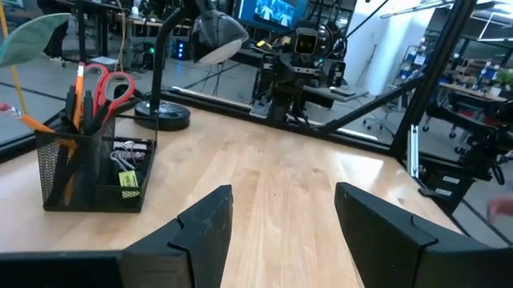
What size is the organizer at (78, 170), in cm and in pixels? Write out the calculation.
Real size ~ 14.2 cm
Edge pixels: (39, 162), (152, 164)
Size in the image = sqrt((152 - 39)**2 + (164 - 162)**2) = 113 px
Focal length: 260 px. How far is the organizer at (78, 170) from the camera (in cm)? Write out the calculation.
Depth = focal length * real size / size in the image = 260 * 14.2 / 113 = 32.7 cm
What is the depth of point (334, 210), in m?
0.427
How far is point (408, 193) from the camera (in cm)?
55.0
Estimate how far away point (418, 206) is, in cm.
50.8
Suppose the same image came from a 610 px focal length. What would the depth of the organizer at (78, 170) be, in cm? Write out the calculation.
Depth = focal length * real size / size in the image = 610 * 14.2 / 113 = 76.7 cm
